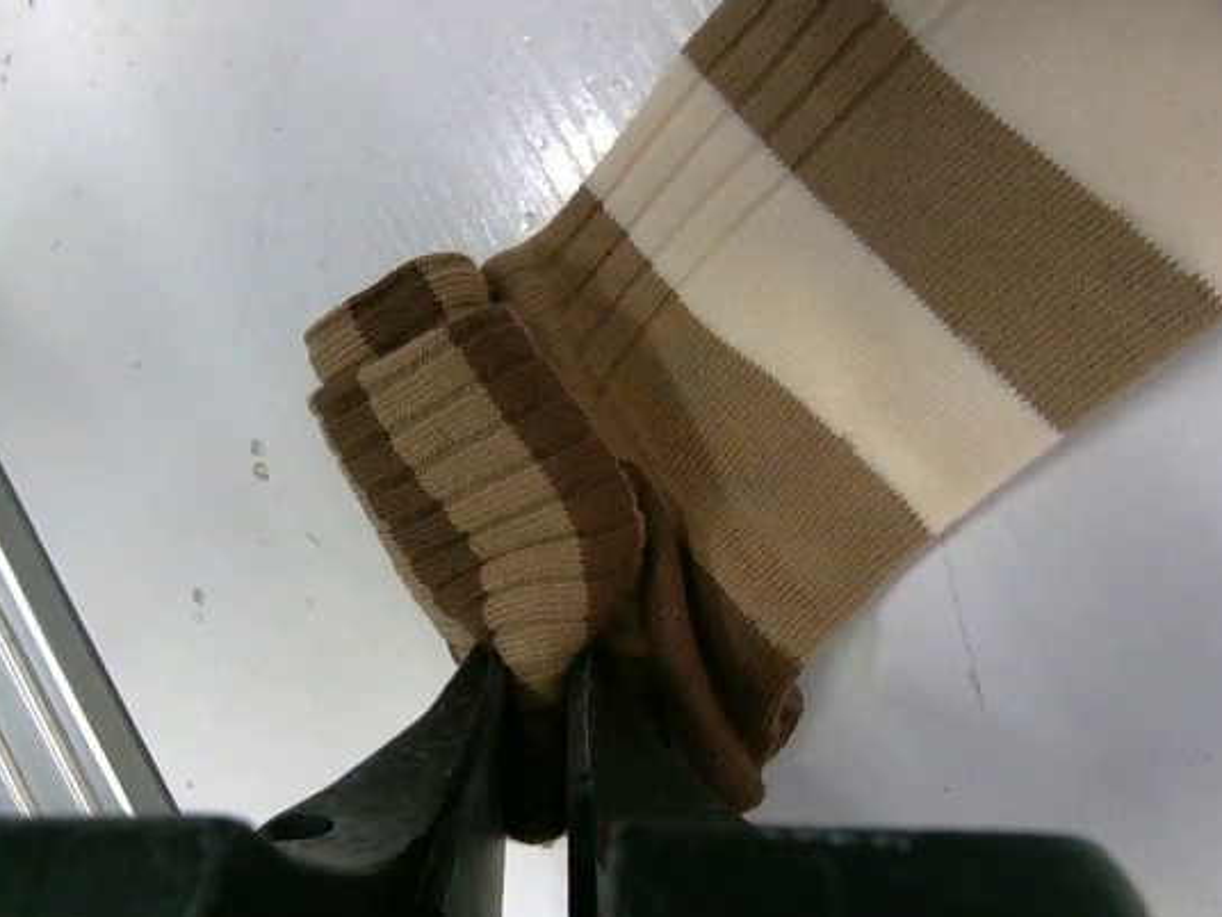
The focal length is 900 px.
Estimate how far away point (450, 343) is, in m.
0.13
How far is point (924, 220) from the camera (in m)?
0.12
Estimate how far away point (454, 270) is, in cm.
13.5
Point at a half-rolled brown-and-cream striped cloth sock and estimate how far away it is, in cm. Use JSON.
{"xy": [883, 240], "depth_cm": 12.3}
